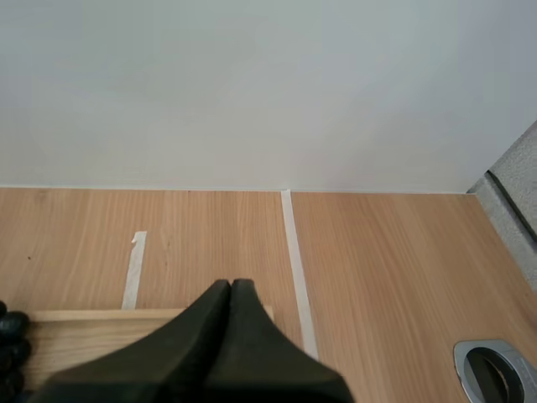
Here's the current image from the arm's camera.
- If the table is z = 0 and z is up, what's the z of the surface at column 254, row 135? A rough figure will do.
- 86 millimeters.
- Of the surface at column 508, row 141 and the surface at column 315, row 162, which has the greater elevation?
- The surface at column 508, row 141.
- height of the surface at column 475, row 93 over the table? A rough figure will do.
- 150 millimeters.
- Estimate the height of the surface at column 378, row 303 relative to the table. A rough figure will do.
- 0 millimeters.
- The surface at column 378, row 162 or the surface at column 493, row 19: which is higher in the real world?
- The surface at column 493, row 19.
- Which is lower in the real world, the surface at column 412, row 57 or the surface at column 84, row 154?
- The surface at column 84, row 154.
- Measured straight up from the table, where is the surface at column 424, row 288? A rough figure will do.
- 0 millimeters.
